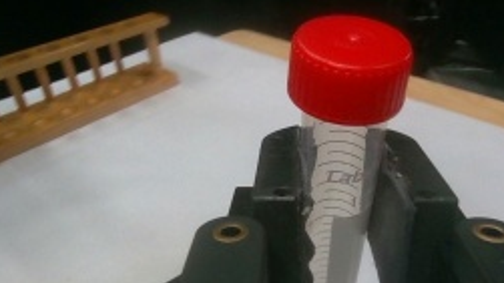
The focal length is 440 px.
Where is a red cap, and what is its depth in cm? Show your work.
Location: (350, 51)
Opposite edges: (289, 64), (407, 76)
Span in the image = √((407 - 289)² + (76 - 64)²) = 119 px
Physical span ≈ 1.9 cm
Distance from the camera = focal length · physical span / span in the image = 440 · 1.9 / 119 = 7.0 cm
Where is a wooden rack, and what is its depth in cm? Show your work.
Location: (25, 127)
Opposite edges: (43, 44), (69, 130)
Span in the image = √((69 - 43)² + (130 - 44)²) = 90 px
Physical span ≈ 9.0 cm
Distance from the camera = focal length · physical span / span in the image = 440 · 9.0 / 90 = 44.0 cm
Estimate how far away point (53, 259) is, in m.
0.312
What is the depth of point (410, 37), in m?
1.789
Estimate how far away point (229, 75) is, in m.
0.570
